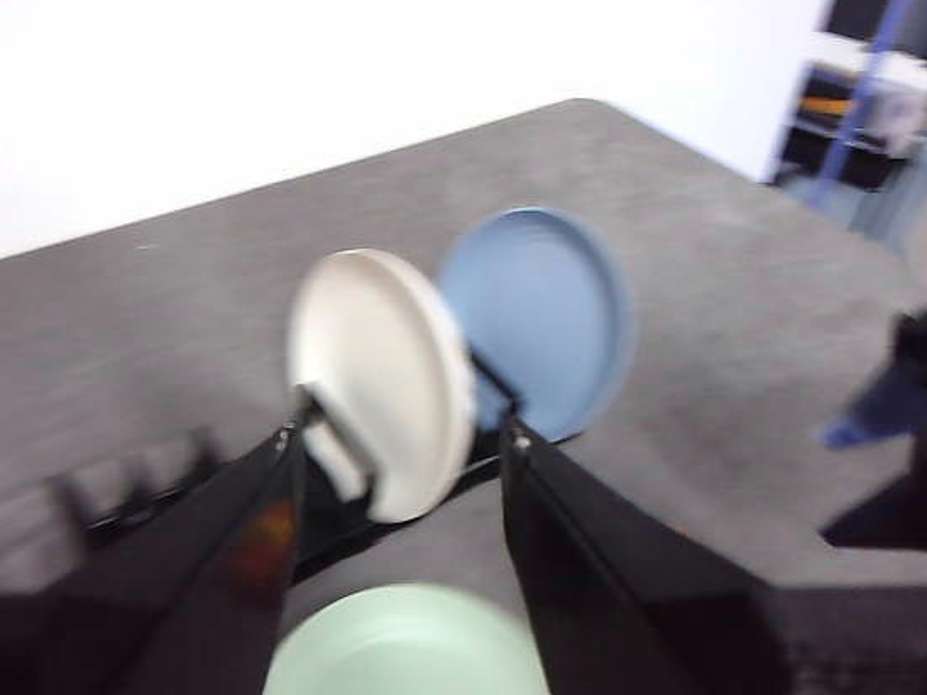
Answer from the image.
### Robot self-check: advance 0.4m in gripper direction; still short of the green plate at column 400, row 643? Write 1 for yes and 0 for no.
0

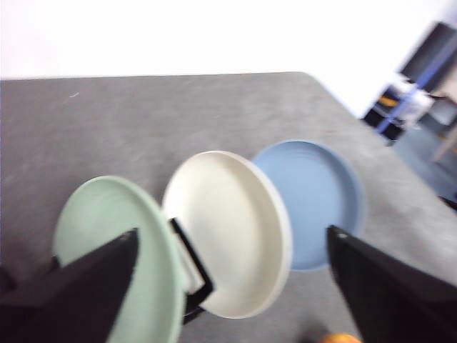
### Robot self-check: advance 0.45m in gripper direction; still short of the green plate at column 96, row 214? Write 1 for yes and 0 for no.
0

